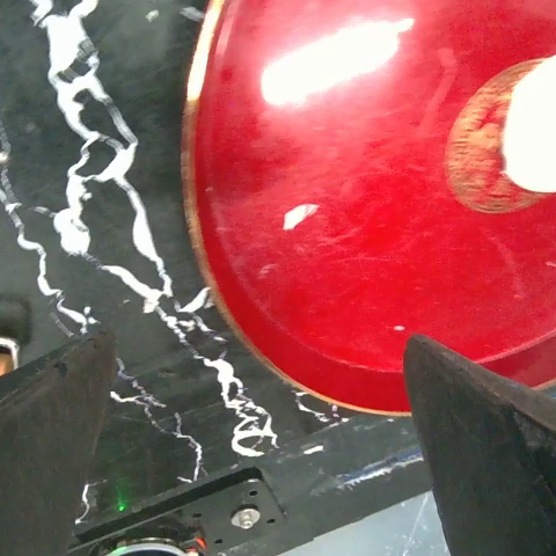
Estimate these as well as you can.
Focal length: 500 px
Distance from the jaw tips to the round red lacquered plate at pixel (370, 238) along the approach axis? 8.8 cm
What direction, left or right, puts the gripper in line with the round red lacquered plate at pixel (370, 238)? Right
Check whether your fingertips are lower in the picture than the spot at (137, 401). No
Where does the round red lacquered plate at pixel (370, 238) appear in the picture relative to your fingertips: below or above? Above
